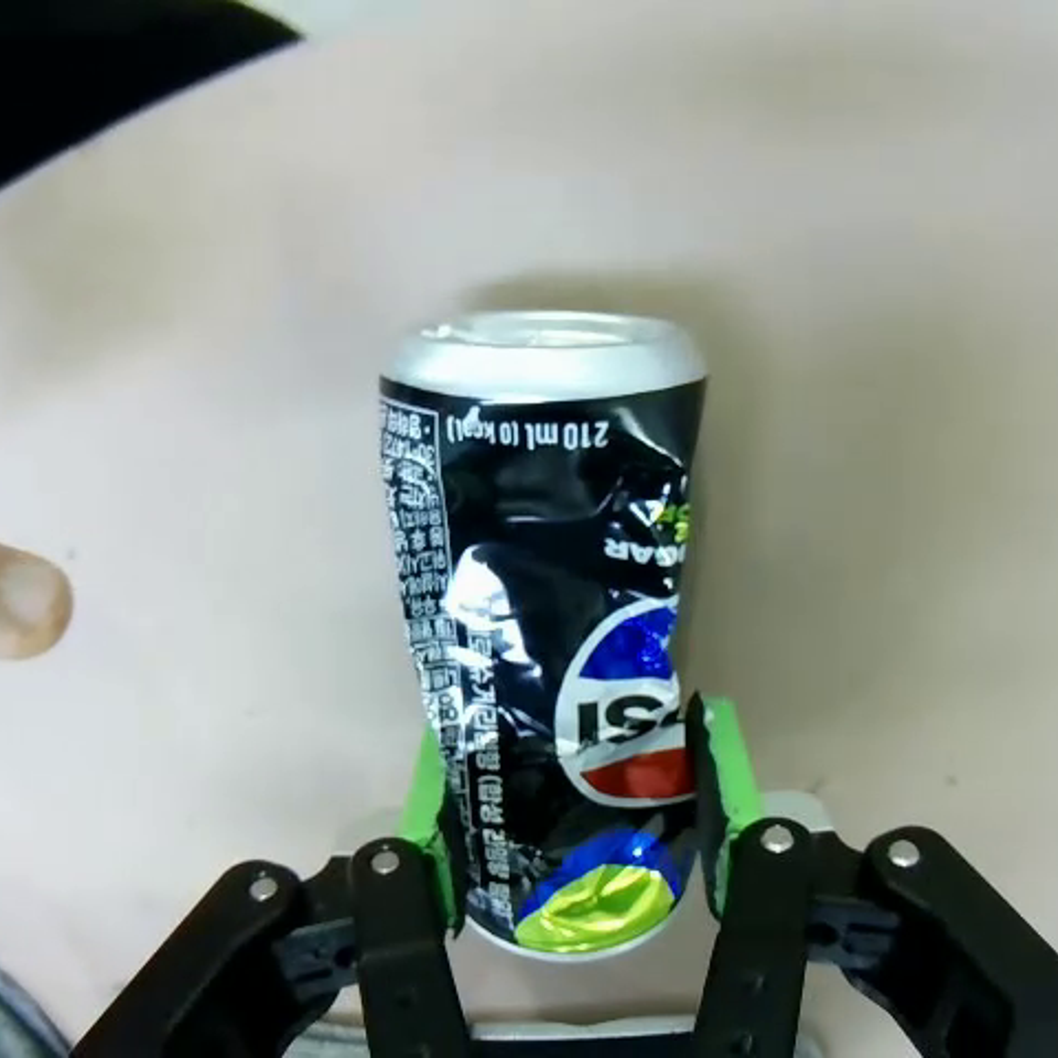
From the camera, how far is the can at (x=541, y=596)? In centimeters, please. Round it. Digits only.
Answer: 11
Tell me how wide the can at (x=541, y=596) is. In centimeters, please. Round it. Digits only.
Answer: 4
